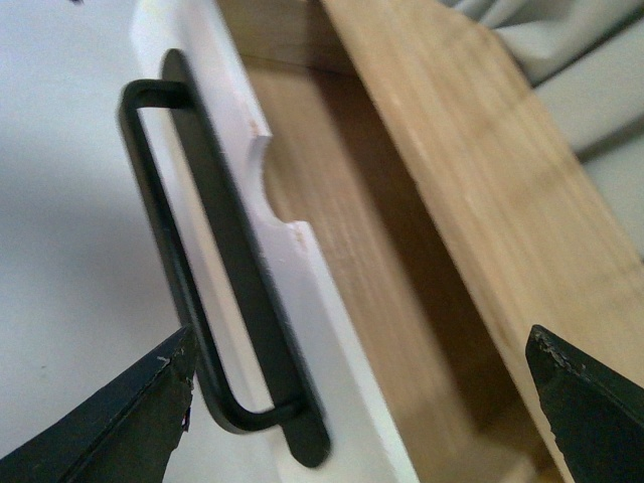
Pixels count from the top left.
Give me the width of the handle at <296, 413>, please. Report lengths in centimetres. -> about 3.7 centimeters
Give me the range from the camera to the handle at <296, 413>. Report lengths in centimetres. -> about 15.2 centimeters
